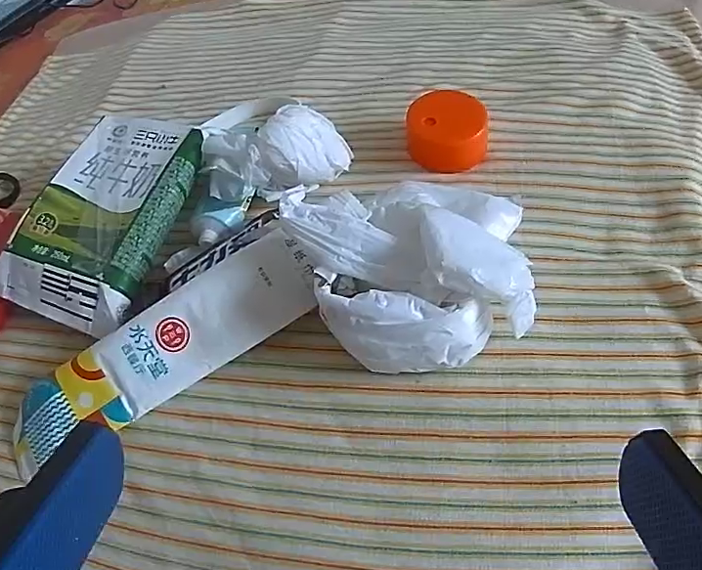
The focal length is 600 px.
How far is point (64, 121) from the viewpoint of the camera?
430 mm

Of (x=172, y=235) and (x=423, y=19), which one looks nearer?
(x=172, y=235)

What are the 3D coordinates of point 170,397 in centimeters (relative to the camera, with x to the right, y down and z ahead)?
(-7.9, 5.0, 25.3)

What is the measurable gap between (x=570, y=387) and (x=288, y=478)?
0.381 ft

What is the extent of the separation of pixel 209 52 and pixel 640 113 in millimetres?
330

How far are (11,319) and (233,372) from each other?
14.5 centimetres

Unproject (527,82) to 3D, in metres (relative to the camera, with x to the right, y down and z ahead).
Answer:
(0.114, -0.131, 0.364)

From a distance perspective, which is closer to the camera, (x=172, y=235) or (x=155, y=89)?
(x=172, y=235)

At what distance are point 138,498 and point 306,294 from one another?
0.112 m

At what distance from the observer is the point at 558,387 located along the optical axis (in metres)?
0.229

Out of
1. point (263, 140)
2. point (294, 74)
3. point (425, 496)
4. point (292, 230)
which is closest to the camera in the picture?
point (425, 496)

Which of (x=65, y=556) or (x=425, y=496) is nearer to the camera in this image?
(x=65, y=556)

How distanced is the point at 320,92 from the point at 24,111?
28.2cm

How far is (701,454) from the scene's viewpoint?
20.2cm

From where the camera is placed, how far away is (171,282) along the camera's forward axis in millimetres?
278

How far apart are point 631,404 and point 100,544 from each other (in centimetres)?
22.0

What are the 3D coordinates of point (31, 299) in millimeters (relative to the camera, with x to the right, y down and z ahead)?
(-163, 9, 278)

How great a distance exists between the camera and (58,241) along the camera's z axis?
0.282m

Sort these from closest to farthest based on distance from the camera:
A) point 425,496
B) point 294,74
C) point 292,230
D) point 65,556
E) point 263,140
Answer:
point 65,556 < point 425,496 < point 292,230 < point 263,140 < point 294,74

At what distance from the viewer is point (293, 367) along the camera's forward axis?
0.254 m

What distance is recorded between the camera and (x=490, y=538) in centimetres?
19.7

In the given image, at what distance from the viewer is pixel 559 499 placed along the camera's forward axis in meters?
0.202

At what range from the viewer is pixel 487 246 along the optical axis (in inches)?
8.82
